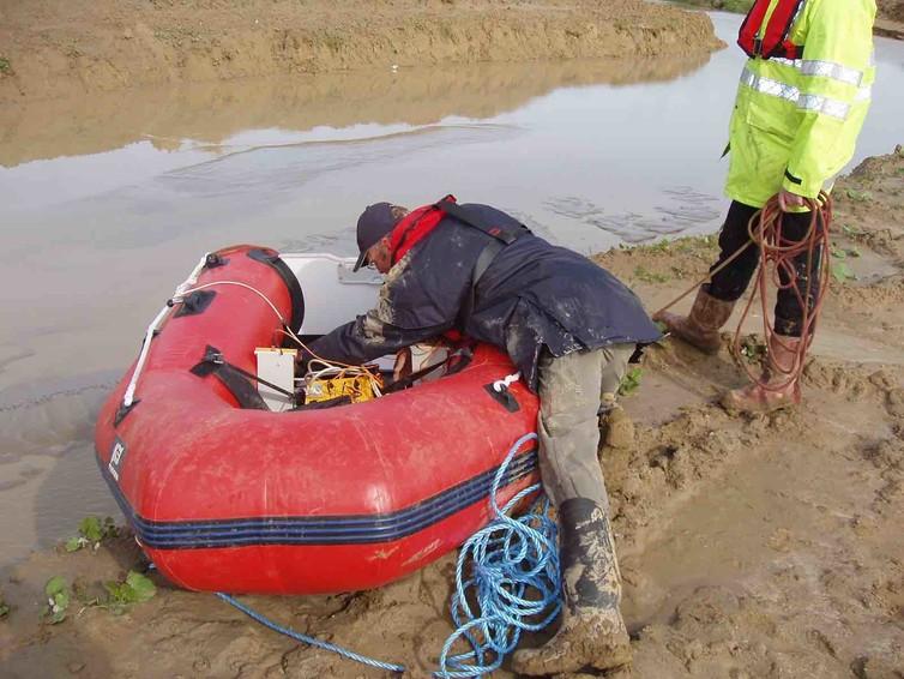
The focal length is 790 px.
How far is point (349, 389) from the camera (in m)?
3.445
